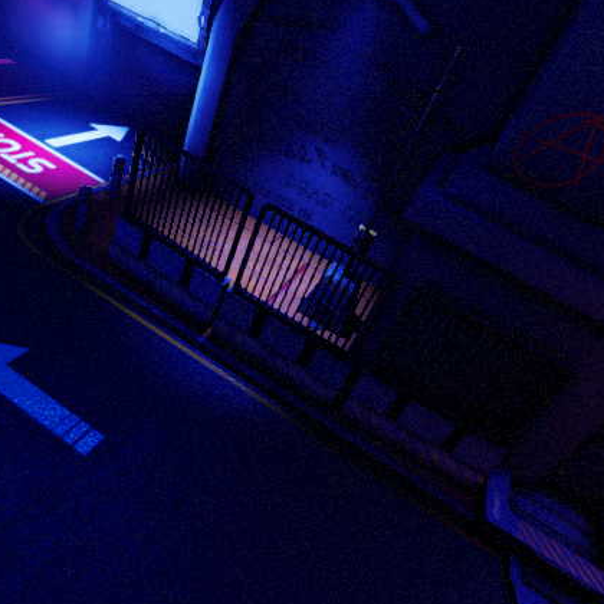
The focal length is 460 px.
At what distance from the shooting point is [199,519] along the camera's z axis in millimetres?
6361

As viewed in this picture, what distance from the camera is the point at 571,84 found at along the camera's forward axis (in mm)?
5677

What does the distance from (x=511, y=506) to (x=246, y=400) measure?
472 centimetres

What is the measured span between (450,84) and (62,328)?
27.9ft

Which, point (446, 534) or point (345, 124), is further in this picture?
point (345, 124)

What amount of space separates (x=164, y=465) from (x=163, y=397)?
1.11m

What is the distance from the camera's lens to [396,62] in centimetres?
898

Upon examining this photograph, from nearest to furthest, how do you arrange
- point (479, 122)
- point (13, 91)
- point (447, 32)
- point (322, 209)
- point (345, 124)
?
point (447, 32) < point (479, 122) < point (345, 124) < point (322, 209) < point (13, 91)

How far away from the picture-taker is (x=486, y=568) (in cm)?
733

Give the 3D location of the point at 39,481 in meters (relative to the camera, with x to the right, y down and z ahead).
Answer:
(-3.23, 2.16, 6.01)

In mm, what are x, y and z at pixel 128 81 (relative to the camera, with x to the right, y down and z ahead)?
(-5786, -7400, 14607)

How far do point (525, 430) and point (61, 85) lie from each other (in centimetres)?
1647

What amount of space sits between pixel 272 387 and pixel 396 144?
228 inches

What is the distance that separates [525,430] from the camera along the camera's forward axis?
7937 mm

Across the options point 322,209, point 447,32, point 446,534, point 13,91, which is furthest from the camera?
point 13,91

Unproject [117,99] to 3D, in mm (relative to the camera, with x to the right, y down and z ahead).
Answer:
(-6358, -6987, 15136)

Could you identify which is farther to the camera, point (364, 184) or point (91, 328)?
point (364, 184)

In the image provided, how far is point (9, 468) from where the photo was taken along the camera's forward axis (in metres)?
5.99

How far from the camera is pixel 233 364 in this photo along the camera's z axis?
8.21 meters

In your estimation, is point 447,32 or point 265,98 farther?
point 265,98

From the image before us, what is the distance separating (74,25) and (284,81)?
30.8 ft

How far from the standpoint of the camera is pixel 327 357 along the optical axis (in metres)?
7.78

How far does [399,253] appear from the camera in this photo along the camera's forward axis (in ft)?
36.1
